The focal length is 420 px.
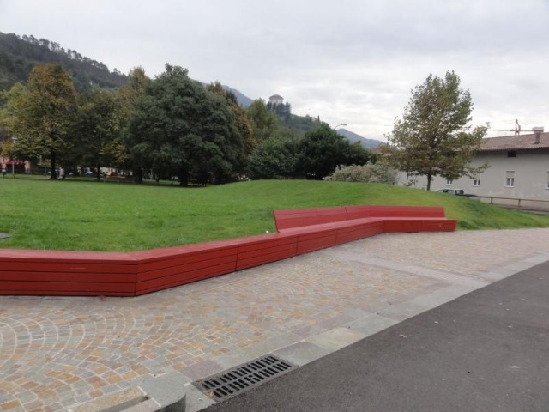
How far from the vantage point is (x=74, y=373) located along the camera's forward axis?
11.5ft

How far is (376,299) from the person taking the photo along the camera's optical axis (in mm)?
6172

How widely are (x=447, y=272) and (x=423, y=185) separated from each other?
139 feet

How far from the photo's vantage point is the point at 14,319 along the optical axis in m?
4.53

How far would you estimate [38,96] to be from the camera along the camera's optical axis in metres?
44.3

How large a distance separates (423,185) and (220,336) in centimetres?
4712

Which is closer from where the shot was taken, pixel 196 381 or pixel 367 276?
pixel 196 381

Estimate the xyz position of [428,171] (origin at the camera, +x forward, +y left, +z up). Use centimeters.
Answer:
(2639, -966, 218)

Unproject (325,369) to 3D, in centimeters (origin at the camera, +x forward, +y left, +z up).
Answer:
(391, -47, -152)

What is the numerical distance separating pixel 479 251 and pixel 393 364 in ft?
25.5

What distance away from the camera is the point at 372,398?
3.42 meters

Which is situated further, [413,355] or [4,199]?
[4,199]

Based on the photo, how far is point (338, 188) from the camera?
21500 millimetres

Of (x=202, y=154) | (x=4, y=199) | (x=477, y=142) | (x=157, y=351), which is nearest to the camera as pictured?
(x=157, y=351)

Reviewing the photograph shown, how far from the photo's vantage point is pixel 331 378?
3.75 meters

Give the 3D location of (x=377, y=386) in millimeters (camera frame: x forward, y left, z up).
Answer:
(3617, -882, -1553)

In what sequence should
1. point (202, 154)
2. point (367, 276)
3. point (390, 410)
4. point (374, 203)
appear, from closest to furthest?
1. point (390, 410)
2. point (367, 276)
3. point (374, 203)
4. point (202, 154)

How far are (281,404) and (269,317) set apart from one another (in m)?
1.89

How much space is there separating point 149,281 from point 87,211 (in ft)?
20.2

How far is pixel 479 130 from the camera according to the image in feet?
86.3

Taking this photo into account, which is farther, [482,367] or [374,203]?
[374,203]

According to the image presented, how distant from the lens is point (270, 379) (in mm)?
3672

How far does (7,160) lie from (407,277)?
66667 millimetres
